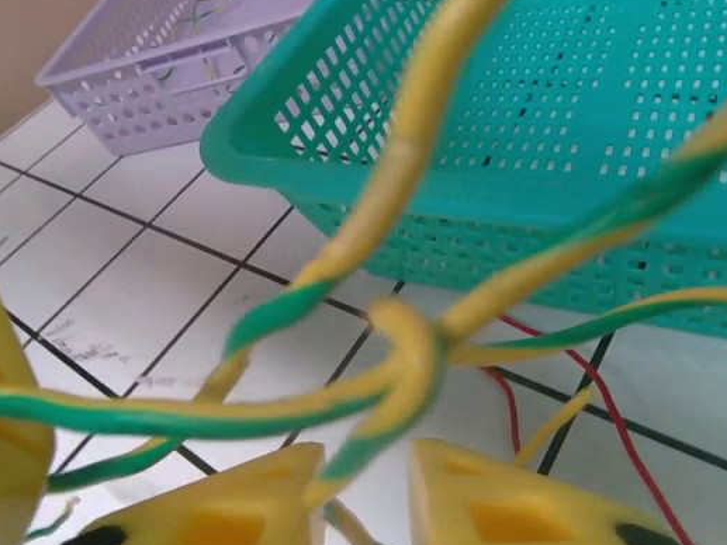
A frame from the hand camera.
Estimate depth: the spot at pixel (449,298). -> Around 27.0 centimeters.
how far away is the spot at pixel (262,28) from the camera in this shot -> Around 34.6 centimeters.
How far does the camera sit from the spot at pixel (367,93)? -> Around 30.6 centimeters.
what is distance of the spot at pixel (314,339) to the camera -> Around 27.9 centimeters.
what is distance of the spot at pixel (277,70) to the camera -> Around 24.8 centimeters.
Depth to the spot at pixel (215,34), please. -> Around 35.4 centimeters.
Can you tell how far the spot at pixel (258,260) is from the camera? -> Around 32.8 centimeters.
